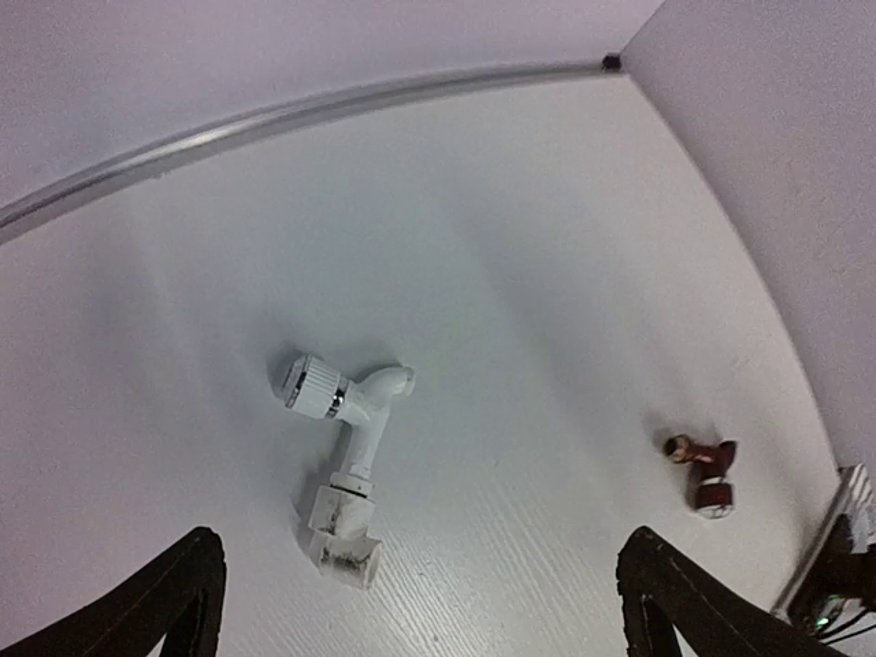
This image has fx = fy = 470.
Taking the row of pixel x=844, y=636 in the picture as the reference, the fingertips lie above it.
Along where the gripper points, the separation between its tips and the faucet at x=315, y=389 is 0.175 m.
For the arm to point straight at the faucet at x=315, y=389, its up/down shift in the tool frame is 0.074 m down.
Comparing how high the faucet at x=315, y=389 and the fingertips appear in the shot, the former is higher.
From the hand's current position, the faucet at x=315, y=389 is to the left.
